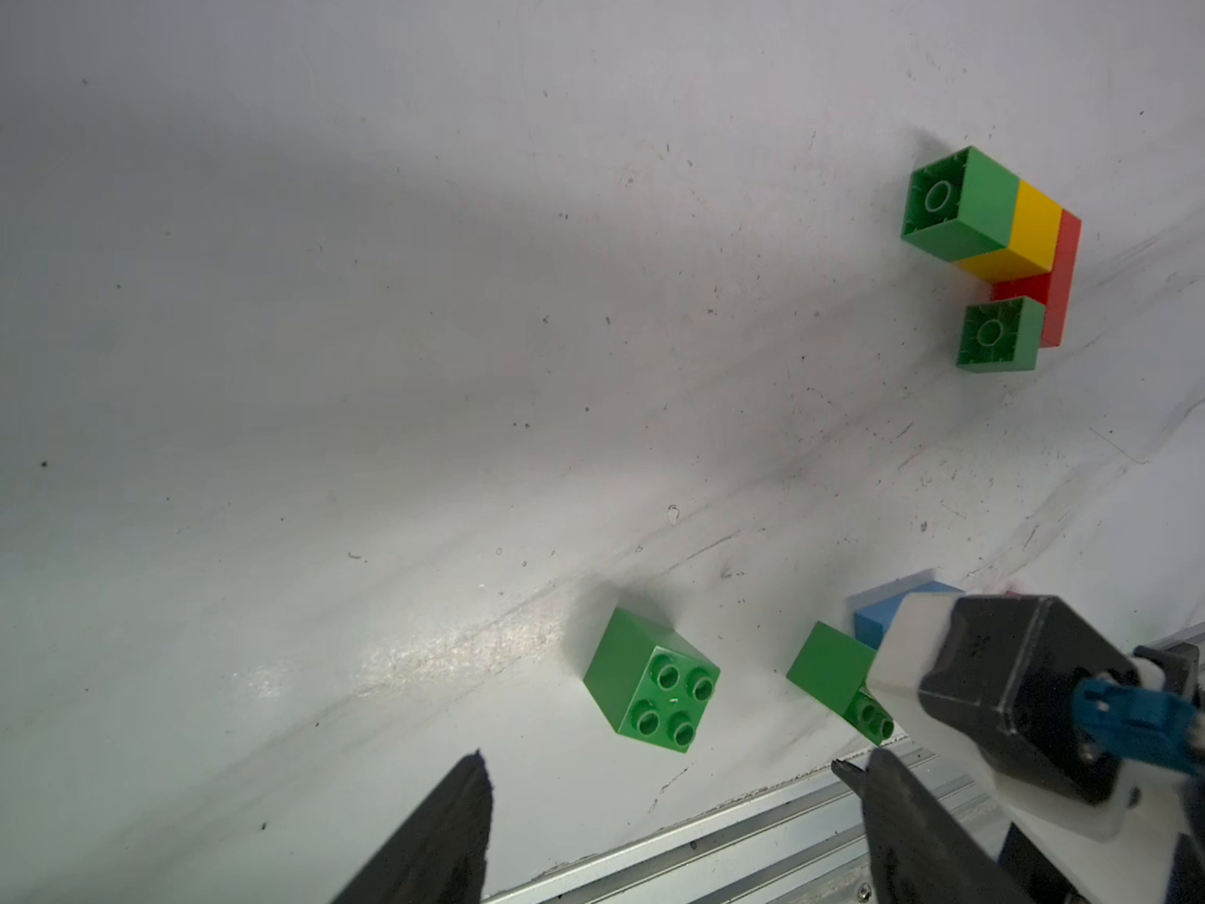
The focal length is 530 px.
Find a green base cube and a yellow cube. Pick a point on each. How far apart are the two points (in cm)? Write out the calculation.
Green base cube: pixel (652, 679), depth ≈ 18.6 cm
Yellow cube: pixel (1025, 259), depth ≈ 26.7 cm
Difference across the image ≈ 25.1 cm
Depth difference = 26.7 - 18.6 = 8.1 cm
Distance = sqrt(difference across the image^2 + depth difference^2) = sqrt(25.1^2 + 8.1^2) = 26.4 cm
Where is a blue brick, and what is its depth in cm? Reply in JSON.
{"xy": [873, 610], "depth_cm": 28.3}
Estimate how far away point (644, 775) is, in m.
0.237
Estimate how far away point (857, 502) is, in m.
0.276
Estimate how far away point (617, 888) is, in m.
0.240
